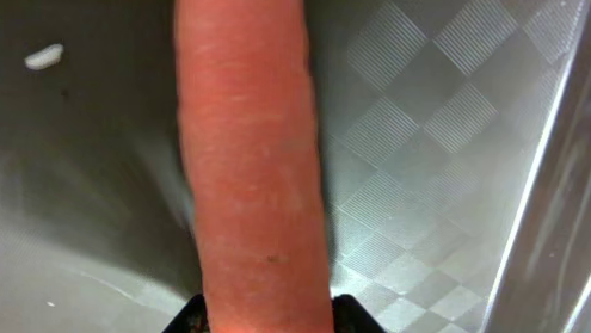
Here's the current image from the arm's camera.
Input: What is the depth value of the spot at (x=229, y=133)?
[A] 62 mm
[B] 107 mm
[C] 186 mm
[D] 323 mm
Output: A
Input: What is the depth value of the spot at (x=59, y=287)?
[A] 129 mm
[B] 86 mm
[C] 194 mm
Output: B
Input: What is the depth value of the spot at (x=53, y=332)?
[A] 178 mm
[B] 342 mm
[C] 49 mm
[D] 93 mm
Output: D
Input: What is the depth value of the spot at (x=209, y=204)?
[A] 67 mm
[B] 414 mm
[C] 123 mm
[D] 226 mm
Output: A
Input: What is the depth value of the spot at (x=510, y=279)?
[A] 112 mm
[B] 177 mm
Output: A
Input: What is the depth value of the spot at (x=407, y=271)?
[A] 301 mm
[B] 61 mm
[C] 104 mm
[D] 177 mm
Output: C
